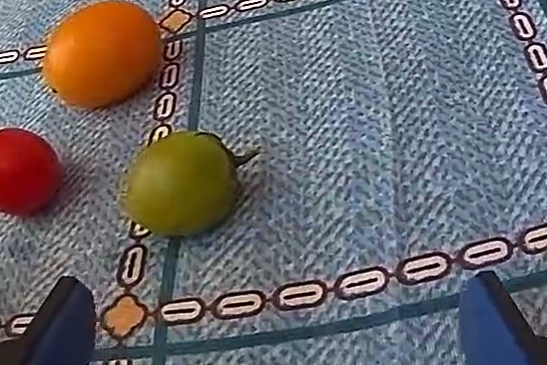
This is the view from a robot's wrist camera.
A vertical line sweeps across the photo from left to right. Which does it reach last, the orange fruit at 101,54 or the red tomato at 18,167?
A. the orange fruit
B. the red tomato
A
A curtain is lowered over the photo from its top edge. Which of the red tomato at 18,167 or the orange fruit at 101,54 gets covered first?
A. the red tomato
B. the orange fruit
B
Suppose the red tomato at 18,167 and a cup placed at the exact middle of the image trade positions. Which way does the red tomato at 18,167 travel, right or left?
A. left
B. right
B
